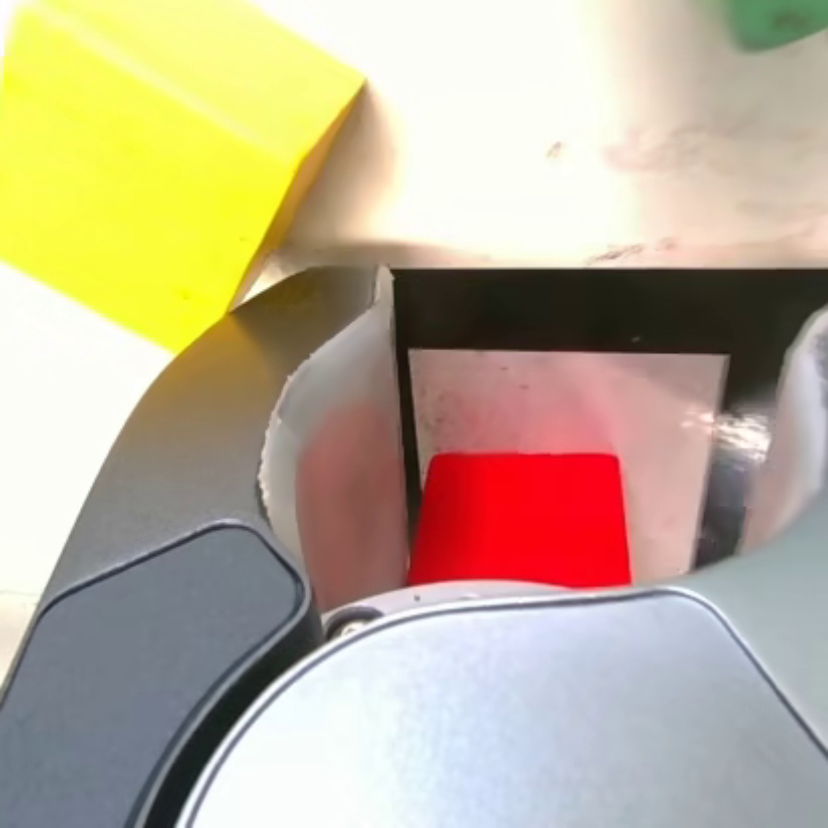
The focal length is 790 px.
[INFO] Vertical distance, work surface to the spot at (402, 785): 4.2 inches
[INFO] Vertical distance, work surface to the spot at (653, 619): 3.7 inches
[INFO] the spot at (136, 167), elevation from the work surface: 1.6 inches
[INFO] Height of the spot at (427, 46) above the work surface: 0.0 inches
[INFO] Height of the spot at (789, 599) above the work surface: 3.5 inches
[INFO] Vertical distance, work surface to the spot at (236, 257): 1.6 inches
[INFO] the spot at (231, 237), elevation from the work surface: 1.6 inches
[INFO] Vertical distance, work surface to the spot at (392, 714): 4.0 inches
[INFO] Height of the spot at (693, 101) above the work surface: 0.0 inches
